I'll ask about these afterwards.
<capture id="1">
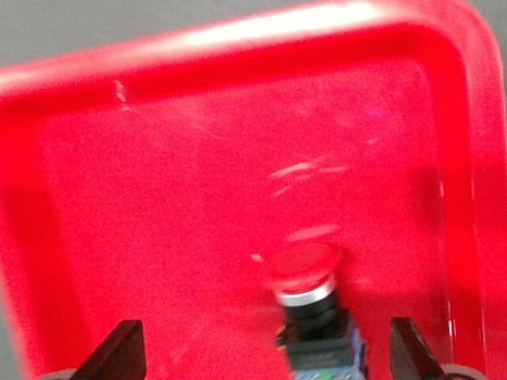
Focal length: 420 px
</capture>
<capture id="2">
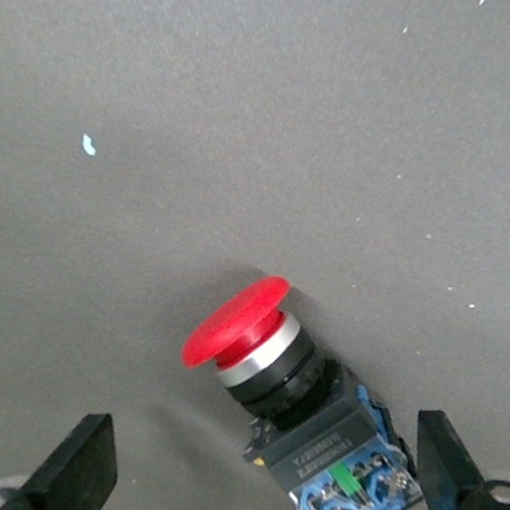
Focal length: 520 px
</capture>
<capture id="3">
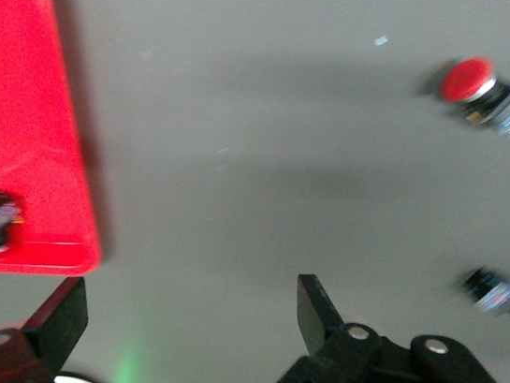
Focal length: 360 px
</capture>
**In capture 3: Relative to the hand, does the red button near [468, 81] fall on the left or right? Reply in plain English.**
The red button near [468, 81]? right.

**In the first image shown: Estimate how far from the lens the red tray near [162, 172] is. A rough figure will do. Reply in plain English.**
Its depth is about 228 mm.

